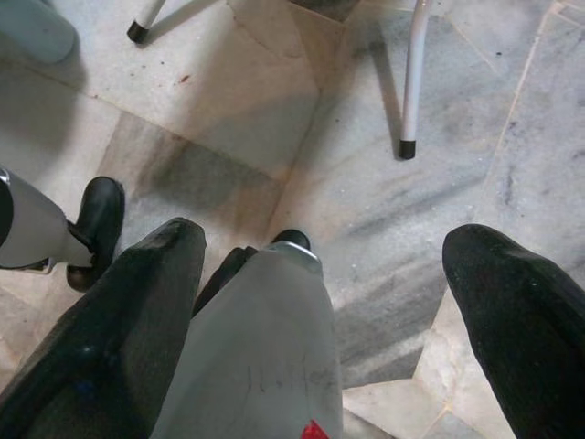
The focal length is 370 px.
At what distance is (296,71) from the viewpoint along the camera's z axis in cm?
62.9

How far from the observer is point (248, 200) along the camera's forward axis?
62.9cm

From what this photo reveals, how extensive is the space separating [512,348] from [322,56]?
0.631 meters

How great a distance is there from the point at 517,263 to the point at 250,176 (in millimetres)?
573

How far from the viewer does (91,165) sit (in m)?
0.633

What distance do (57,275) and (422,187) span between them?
0.641m

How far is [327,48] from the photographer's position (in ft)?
2.063

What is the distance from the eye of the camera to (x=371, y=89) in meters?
0.625

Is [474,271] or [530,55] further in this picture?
[530,55]

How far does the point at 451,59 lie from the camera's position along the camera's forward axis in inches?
24.51

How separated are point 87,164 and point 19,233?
1.042 ft

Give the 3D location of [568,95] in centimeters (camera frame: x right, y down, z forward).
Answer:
(47.1, -20.1, 62.2)

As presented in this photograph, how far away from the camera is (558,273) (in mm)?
69

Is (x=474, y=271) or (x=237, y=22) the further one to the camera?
(x=237, y=22)

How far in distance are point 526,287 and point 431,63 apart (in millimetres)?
647

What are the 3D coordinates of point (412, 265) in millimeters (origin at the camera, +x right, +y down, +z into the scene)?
(207, 86, 622)

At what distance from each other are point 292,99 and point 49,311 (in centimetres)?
54.5

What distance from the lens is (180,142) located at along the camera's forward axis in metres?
0.632

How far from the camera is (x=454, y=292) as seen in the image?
0.097 metres

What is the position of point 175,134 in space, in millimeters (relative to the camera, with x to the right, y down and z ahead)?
(-194, -136, 632)
